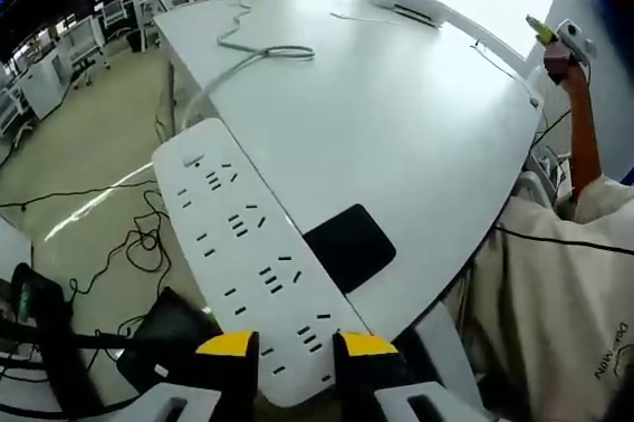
is the power strip over 10 cm wide
(Y/N)

N

